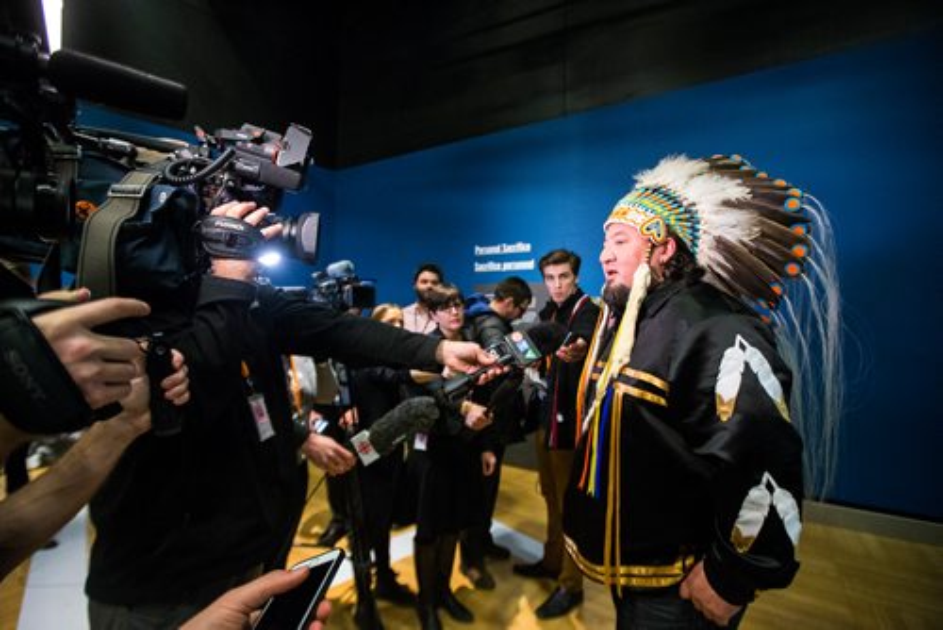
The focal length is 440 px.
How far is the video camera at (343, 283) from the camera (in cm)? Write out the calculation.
Edge pixels: (311, 289), (375, 289)
Real span: about 34.1 cm
Apparent span = 375 - 311 = 64 px
Depth = focal length * real span / apparent span = 440 * 34.1 / 64 = 234.4 cm
